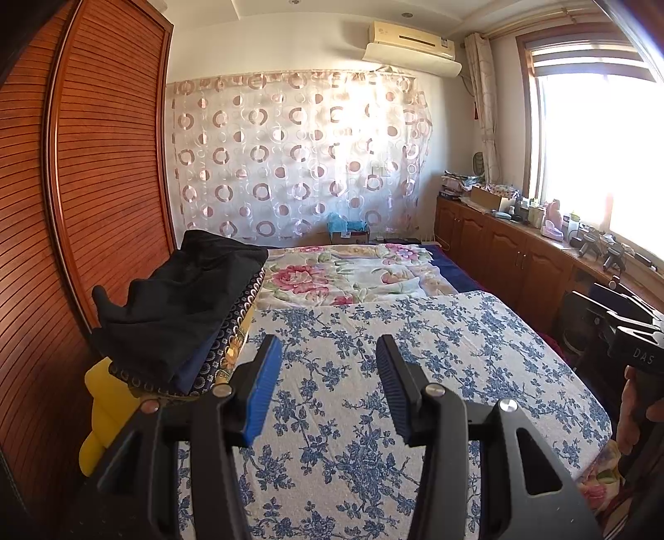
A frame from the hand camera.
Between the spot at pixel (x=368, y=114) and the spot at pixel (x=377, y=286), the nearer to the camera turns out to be the spot at pixel (x=377, y=286).
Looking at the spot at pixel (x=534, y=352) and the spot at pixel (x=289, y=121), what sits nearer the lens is the spot at pixel (x=534, y=352).
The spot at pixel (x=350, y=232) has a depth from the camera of 7 ft.
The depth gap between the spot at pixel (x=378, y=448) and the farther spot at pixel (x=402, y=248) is 4 ft.
